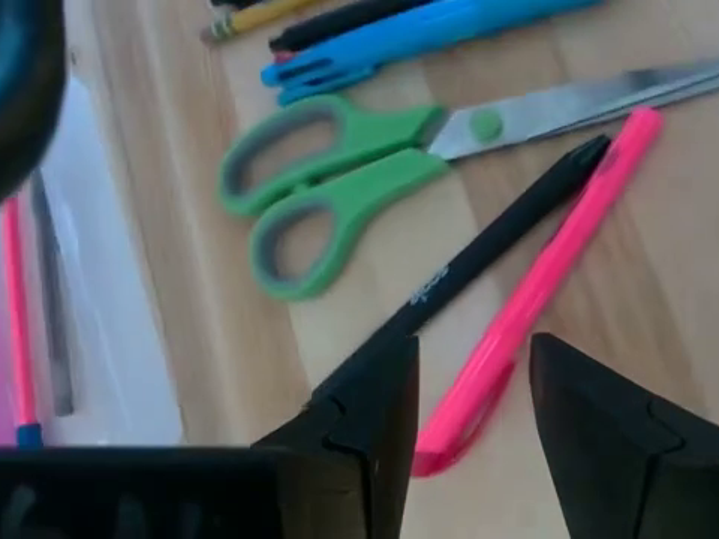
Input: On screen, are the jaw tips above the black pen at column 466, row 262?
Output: no
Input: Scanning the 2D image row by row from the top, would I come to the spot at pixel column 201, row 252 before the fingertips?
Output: yes
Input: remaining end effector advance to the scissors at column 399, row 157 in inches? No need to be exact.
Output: approx. 3 inches
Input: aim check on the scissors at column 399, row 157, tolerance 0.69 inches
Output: no
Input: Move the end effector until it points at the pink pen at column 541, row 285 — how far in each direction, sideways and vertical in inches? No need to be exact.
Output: right 1 inch / up 0 inches
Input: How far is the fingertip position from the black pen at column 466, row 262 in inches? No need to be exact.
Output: approx. 2 inches
